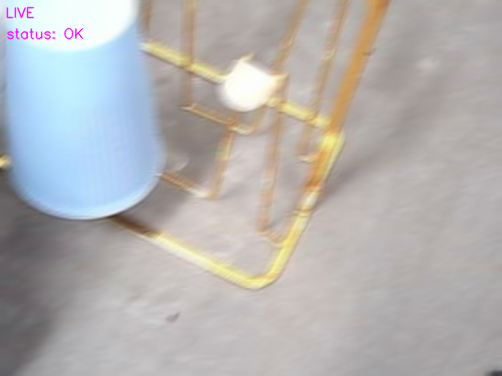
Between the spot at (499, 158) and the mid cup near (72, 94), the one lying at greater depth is the spot at (499, 158).
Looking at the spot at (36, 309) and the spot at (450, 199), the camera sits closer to the spot at (36, 309).
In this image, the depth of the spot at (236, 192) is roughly 18 inches.
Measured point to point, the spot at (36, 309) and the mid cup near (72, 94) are 5 inches apart.
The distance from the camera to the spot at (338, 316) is 17 inches.
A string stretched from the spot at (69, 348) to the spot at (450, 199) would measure 10 inches.
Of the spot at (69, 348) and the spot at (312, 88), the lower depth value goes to the spot at (69, 348).
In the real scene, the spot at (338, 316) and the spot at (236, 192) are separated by 4 inches, point to point.
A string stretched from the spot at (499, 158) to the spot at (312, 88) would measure 5 inches.
